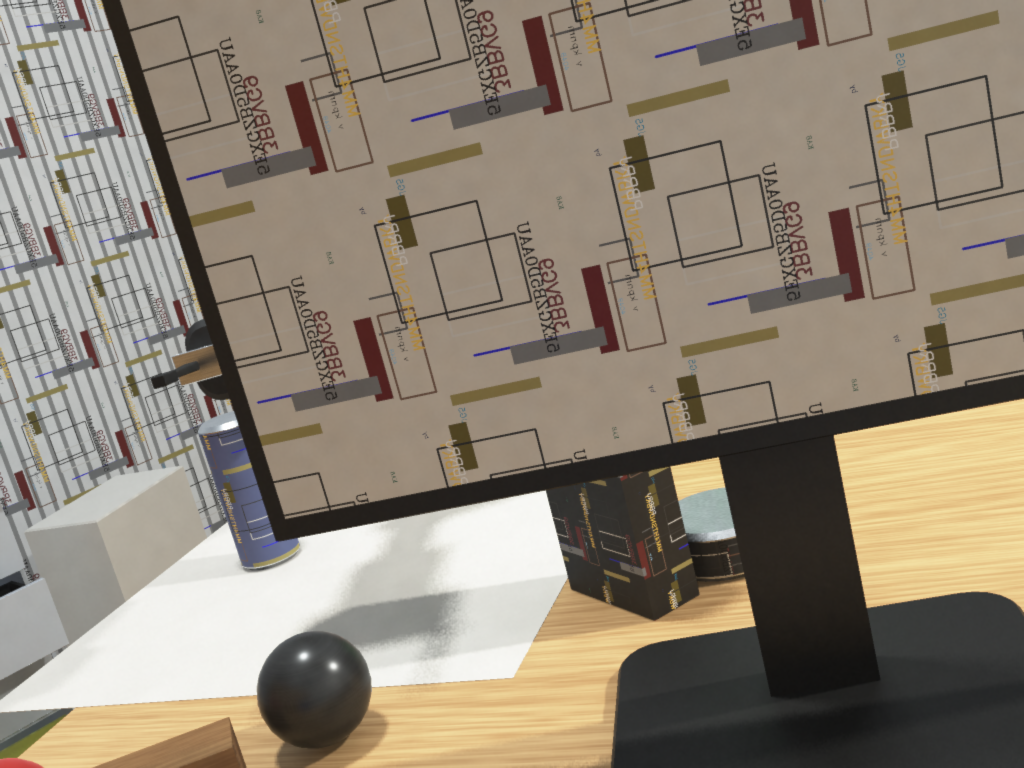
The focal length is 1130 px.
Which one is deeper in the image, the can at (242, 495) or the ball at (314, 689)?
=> The can.
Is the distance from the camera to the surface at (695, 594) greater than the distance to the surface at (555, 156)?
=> Yes.
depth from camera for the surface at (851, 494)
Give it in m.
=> Approximately 0.823 m.
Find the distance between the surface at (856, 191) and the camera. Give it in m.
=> Approximately 0.496 m.
